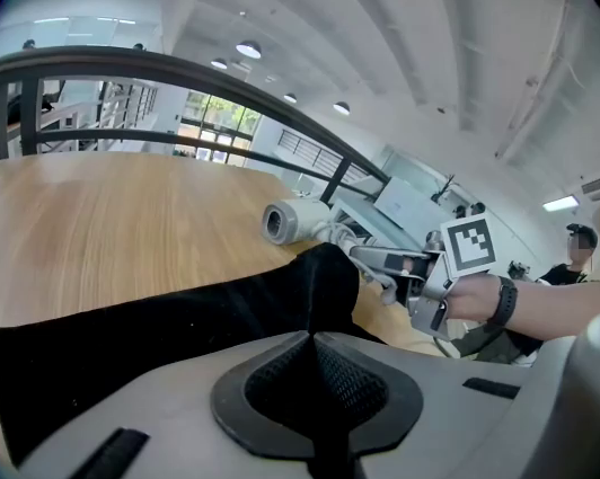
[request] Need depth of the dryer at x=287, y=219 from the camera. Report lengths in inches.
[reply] It's roughly 9.9 in from the lens.
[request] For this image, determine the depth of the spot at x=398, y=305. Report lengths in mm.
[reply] It's about 287 mm away.
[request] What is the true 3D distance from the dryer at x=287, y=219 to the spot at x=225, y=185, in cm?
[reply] Somewhere around 22.5 cm.
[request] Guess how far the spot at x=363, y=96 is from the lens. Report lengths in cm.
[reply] Close to 475.2 cm.
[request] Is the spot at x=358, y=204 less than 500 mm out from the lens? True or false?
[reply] false
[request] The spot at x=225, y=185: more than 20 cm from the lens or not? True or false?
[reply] true
